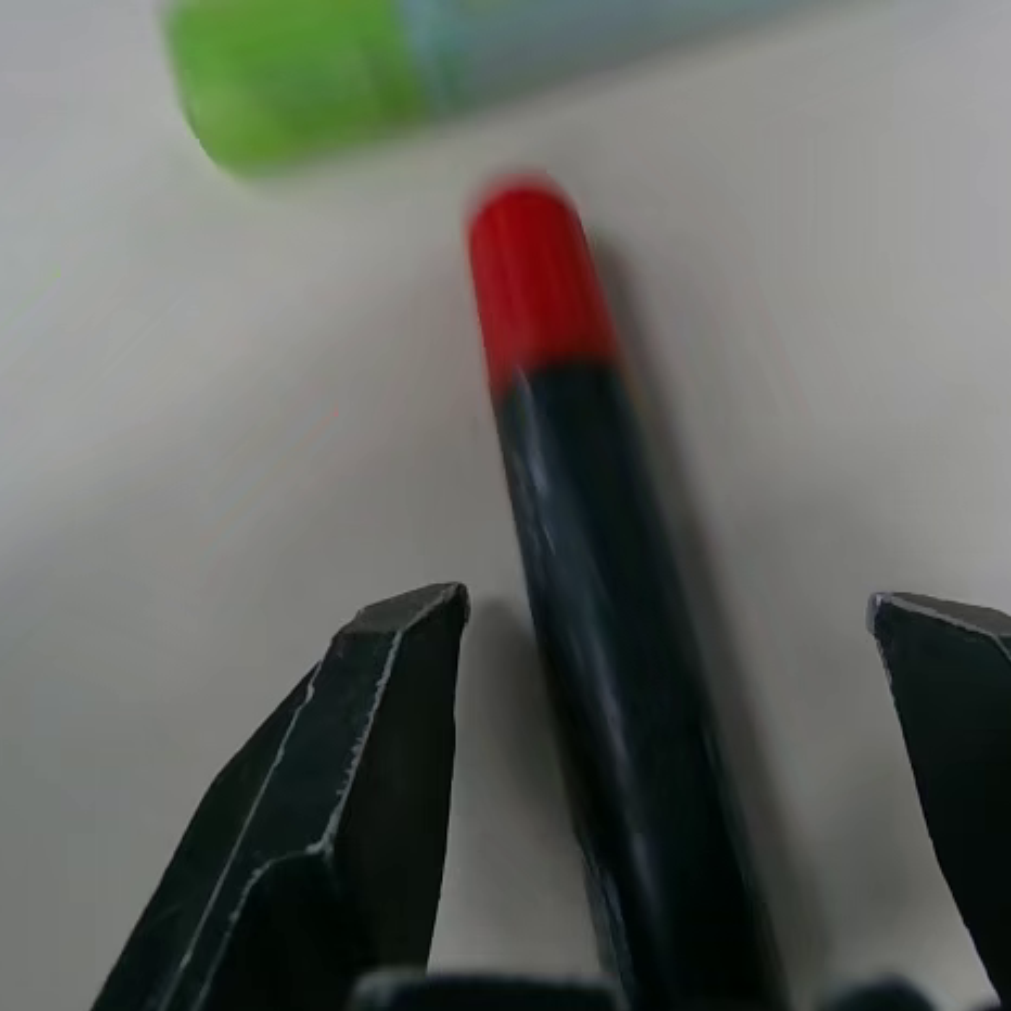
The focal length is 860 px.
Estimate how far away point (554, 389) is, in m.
0.107
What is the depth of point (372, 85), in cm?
13.6
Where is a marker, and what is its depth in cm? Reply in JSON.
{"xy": [671, 884], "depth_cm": 8.6}
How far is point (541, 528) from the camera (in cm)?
10.2
